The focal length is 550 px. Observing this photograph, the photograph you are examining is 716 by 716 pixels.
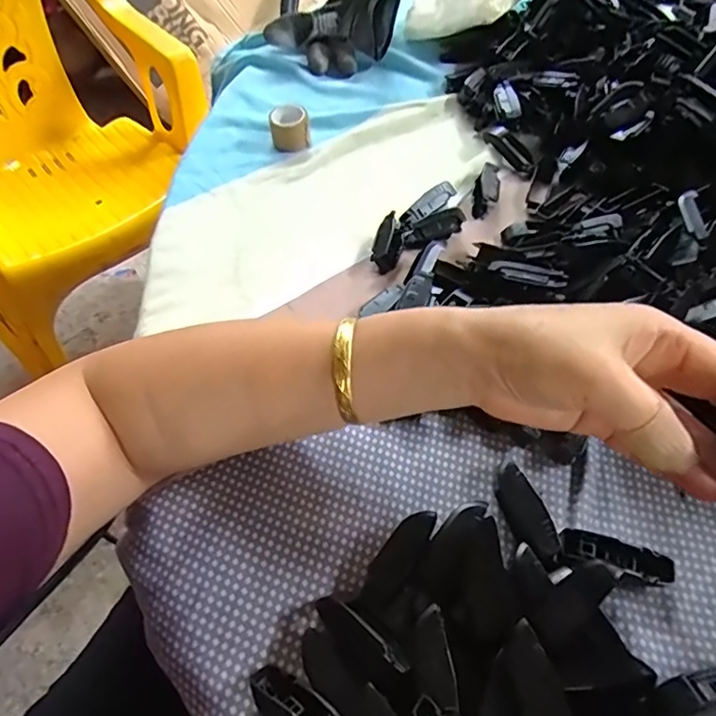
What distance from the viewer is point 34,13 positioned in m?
1.12

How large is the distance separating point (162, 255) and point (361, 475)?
23.5 cm

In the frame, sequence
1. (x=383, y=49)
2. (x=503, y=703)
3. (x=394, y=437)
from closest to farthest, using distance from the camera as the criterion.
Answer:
(x=503, y=703), (x=394, y=437), (x=383, y=49)

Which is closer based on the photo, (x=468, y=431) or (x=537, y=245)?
(x=468, y=431)

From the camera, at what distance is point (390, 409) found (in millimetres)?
272

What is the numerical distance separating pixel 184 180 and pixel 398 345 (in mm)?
323

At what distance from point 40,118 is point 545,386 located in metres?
1.41

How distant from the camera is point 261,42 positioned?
0.57 meters

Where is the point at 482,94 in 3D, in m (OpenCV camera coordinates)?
(0.113, -0.239, 0.500)

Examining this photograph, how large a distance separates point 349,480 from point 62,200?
49.27 inches

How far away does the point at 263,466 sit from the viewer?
12.73 inches

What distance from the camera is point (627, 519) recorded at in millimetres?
307

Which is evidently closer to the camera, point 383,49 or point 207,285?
point 207,285

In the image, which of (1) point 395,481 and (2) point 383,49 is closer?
(1) point 395,481

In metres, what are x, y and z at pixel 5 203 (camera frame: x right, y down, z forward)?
(-0.803, -0.353, 1.254)

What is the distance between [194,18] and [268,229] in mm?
1758

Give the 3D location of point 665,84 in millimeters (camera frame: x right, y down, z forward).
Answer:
(246, -219, 441)

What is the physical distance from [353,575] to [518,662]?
91mm

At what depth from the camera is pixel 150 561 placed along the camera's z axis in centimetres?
30.1

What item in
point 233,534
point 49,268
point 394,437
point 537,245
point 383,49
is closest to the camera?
point 233,534

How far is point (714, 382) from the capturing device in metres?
0.23

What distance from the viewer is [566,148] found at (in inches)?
18.47

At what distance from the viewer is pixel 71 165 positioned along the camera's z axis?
48.20 inches
